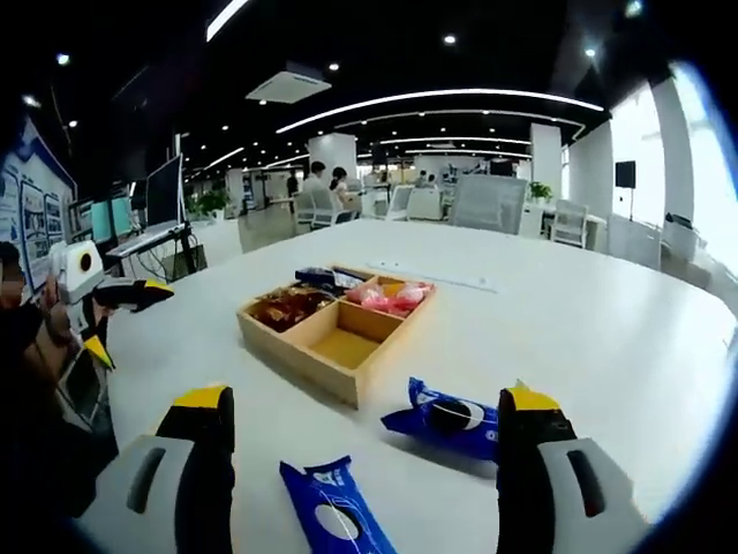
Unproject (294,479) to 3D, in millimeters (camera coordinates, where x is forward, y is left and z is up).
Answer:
(111, 46, -125)

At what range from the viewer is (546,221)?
2493 millimetres

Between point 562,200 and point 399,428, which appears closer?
point 399,428

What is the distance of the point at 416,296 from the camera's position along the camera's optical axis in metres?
0.308

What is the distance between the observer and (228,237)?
73.36 inches

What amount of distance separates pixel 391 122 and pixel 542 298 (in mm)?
6002

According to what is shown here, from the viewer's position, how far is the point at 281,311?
0.962 ft

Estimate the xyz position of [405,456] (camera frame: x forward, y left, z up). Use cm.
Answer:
(15.6, -3.1, -14.0)

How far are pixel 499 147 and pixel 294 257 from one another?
627.8cm

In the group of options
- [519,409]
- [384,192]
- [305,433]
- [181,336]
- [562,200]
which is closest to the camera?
[519,409]

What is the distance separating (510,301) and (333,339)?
304 millimetres

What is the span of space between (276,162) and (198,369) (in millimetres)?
6108

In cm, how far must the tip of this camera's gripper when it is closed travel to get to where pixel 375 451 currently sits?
9.0

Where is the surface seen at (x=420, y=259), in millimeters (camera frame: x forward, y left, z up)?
(601, -135, 56)

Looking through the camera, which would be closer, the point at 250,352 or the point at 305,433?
the point at 305,433

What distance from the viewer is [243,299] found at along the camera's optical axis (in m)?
0.428

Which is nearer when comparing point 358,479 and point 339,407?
point 358,479

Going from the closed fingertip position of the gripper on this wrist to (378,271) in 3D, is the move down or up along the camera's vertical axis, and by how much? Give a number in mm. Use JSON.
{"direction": "up", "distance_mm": 76}

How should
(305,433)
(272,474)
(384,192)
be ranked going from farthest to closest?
(384,192) > (305,433) > (272,474)

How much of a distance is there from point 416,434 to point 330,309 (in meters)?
0.190

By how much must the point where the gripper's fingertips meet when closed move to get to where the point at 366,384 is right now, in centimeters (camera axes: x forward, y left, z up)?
(8.1, 1.2, -3.9)

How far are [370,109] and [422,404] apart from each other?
5.606 meters

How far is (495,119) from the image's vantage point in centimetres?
393.4

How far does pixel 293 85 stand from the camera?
2.393m

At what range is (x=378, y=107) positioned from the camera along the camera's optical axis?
13.873ft

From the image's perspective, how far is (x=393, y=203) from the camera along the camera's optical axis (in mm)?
2403

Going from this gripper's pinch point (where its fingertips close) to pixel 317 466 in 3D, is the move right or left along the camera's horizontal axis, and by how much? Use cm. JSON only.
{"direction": "left", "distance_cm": 4.4}
